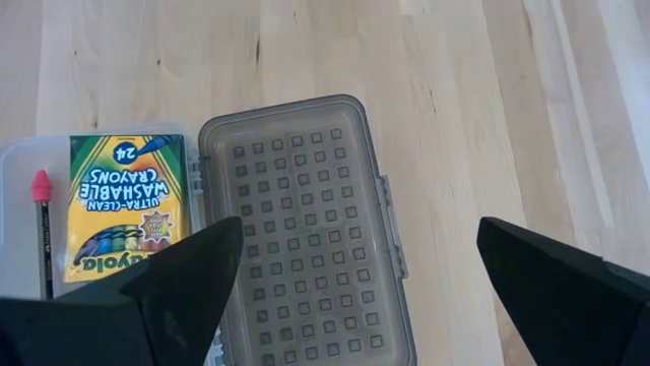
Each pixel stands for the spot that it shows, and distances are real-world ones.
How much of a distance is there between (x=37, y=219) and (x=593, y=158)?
0.506 meters

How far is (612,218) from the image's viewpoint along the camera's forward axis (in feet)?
1.061

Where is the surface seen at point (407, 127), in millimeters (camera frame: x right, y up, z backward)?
(80, 53, -312)

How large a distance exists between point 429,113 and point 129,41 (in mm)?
284

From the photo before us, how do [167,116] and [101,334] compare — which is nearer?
[101,334]

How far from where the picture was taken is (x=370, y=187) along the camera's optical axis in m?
0.276

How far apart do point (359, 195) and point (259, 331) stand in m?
0.134

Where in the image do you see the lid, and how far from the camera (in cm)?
[304,234], 27.0 cm

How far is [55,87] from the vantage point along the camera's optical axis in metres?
0.276

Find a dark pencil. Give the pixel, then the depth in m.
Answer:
(43, 239), 0.247 m

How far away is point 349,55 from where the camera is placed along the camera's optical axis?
0.319 m

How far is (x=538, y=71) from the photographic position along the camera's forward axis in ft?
1.132

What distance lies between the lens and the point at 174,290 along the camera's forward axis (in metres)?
0.072

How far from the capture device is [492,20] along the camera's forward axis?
0.350 m

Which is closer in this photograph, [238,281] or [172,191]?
[172,191]

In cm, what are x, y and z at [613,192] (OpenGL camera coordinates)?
(29.4, -0.9, -32.9)

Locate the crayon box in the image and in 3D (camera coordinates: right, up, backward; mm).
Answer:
(128,203), at (-131, -13, -219)

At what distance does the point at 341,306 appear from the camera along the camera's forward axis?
0.855ft

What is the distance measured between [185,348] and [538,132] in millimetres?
368

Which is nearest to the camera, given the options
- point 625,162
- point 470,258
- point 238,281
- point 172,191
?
point 172,191
